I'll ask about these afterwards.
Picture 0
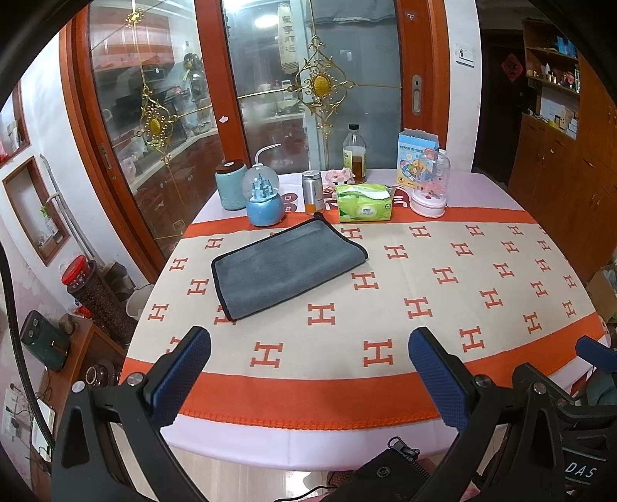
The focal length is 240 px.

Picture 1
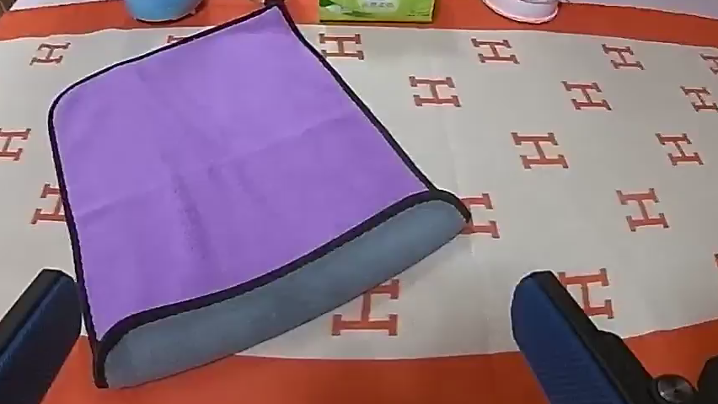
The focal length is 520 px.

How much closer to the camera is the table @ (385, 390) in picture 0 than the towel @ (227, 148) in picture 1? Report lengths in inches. 6.6 inches
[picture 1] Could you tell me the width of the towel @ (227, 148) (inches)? 11.5 inches
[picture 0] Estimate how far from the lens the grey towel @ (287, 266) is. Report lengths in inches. 18.9 inches
